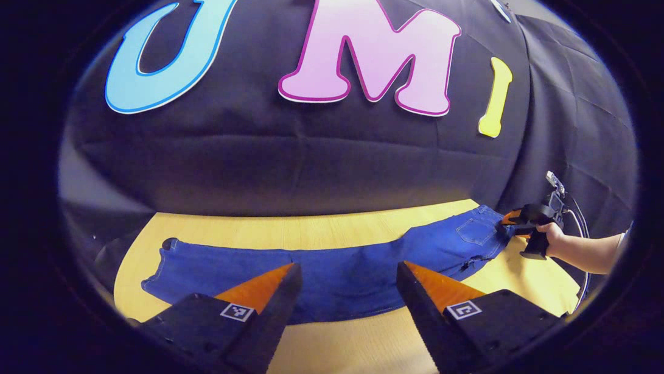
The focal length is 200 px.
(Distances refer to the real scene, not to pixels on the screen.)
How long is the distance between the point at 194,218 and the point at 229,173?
0.228 meters

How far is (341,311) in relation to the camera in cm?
27.8

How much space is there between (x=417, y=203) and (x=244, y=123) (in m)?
0.527

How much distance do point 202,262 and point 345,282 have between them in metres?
0.303

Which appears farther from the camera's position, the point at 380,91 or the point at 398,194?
the point at 398,194

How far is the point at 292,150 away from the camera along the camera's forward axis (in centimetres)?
35.9

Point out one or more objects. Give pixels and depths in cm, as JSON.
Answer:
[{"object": "light wooden table", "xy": [349, 232], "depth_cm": 47.6}]

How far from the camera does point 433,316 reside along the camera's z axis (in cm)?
6.6

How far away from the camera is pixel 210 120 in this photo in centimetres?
27.5

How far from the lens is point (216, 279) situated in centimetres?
29.3

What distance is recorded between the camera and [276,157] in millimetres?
362

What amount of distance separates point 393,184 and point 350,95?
279 mm

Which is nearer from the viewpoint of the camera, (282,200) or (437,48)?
(437,48)

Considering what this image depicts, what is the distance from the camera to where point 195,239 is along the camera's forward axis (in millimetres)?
380

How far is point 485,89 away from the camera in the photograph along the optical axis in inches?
12.74

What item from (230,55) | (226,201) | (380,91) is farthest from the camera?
(226,201)

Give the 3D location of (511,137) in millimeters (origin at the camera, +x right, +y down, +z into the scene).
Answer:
(646, -194, 458)

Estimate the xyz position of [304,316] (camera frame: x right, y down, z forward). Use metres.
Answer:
(-0.054, 0.253, 0.264)
